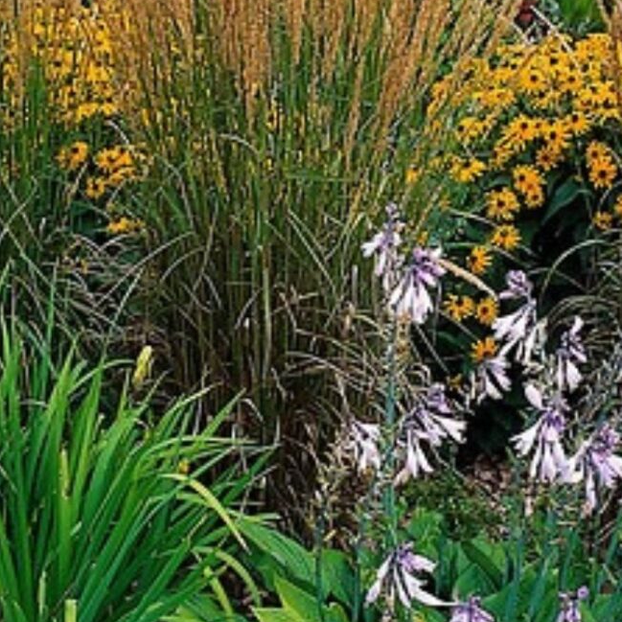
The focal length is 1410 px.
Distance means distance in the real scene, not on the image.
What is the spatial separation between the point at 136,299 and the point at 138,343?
0.29 ft

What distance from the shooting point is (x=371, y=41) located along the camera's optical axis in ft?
8.83

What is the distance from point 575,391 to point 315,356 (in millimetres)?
1079

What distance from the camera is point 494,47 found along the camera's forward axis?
9.38 ft

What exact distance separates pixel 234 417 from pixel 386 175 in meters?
0.55

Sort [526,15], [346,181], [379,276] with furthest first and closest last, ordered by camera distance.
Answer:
[526,15] → [346,181] → [379,276]

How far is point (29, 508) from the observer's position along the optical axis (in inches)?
86.2

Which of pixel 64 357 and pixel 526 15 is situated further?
pixel 526 15

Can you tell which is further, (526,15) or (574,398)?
(526,15)

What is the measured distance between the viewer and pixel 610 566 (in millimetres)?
2632

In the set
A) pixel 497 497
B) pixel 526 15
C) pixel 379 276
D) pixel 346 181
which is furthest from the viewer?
pixel 526 15

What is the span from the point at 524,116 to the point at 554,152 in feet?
0.61

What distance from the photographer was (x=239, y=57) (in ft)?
8.60

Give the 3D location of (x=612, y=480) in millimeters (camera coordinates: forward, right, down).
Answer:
(1880, 401, 225)

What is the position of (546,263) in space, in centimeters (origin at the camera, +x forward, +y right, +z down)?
(369, 62, -13)

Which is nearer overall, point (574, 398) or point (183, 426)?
point (183, 426)

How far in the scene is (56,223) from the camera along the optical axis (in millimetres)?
3186

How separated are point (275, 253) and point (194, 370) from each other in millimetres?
298

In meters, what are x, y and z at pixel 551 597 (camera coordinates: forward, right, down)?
(2.27, 0.39, 0.46)

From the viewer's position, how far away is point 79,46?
10.8 feet

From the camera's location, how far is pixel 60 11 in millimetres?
3199

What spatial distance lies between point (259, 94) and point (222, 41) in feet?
0.39

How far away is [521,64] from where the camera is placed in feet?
11.1
